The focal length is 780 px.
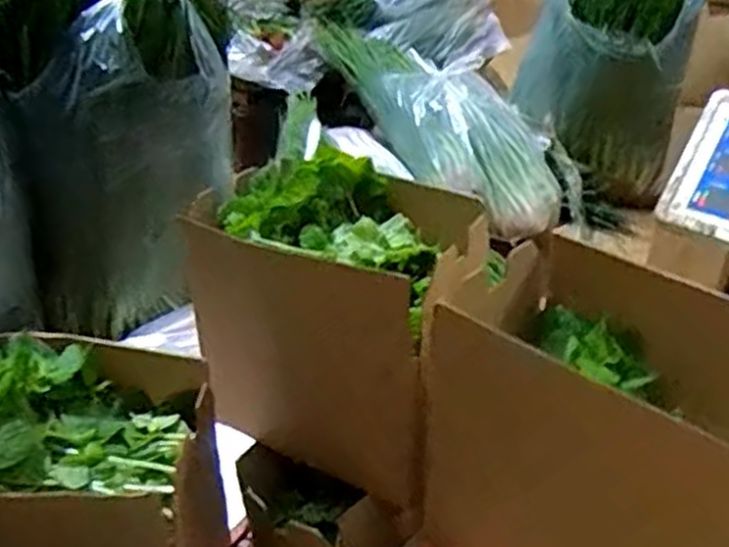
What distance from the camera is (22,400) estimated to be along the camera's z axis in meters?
0.647

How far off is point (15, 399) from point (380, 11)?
1514mm

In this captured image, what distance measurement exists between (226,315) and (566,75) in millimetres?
1148

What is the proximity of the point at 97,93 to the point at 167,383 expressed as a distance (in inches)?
18.21

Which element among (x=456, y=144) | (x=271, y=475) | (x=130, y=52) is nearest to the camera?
(x=271, y=475)

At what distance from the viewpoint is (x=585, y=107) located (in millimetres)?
1620

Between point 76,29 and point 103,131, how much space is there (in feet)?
0.476

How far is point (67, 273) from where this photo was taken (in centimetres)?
128.5

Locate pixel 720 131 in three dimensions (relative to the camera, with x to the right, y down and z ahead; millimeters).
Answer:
(344, -137, 754)

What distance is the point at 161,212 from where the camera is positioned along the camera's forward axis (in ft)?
4.116

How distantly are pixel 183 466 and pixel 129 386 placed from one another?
0.367ft

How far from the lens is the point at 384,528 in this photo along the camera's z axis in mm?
768

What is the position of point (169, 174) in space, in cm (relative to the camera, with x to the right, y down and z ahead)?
(-30.0, -15.3, 119.8)

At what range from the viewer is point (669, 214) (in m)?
0.749

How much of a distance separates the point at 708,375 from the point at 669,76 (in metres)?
1.047

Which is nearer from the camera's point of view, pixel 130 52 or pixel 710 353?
pixel 710 353

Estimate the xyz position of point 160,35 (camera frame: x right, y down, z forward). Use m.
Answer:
(-0.272, -0.316, 1.038)

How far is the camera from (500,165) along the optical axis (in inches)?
56.60

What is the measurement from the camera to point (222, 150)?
1.213m

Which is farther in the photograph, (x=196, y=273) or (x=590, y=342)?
(x=196, y=273)

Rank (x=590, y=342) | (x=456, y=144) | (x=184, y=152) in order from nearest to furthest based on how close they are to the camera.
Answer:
(x=590, y=342) < (x=184, y=152) < (x=456, y=144)

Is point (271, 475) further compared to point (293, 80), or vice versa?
point (293, 80)

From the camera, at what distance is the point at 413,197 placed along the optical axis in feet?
2.530
